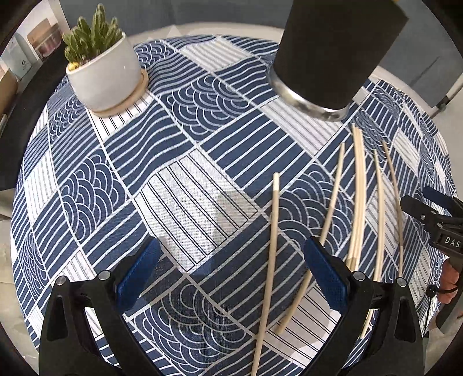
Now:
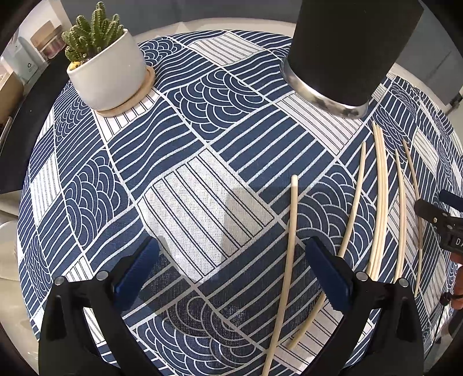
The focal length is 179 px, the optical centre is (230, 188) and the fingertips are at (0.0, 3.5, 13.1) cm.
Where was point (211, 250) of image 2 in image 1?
[201, 240]
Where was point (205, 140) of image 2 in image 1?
[195, 140]
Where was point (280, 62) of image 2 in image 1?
[266, 68]
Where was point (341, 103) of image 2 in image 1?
[322, 107]
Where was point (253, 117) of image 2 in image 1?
[239, 121]
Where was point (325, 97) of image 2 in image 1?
[307, 101]
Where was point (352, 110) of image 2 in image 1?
[333, 114]
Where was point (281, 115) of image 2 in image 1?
[264, 119]
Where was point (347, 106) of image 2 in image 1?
[328, 110]
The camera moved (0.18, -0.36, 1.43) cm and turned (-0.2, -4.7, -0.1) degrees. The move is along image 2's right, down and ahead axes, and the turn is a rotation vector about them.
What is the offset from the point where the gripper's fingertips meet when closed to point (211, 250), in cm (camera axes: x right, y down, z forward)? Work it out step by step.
Match in image 1: (201, 240)
Lens distortion: too large to triangulate
Depth: about 11.2 cm
Right of the camera: about -1.3 cm
Down from the camera: about 4.1 cm
Offset = (right, down, depth) - fingertips = (-1.3, 4.1, 11.2) - (0.0, 3.5, 13.1) = (-1.3, 0.6, -1.9) cm
Is that point where the fingertips would close? yes
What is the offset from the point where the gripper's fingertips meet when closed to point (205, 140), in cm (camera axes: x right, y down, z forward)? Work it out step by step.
Match in image 1: (195, 140)
Lens distortion: small
Without the rotation = (195, 140) rotated by (0.2, 4.7, 0.1) degrees = (210, 140)
Parallax in x = 210 - 205 = 5 px, too small to triangulate
Depth: about 13.6 cm
Right of the camera: about -2.0 cm
Down from the camera: about -3.8 cm
Offset = (right, down, depth) - fingertips = (-2.0, -3.8, 13.6) - (0.0, 3.5, 13.1) = (-2.0, -7.3, 0.5) cm
Is that point where the fingertips would close? no
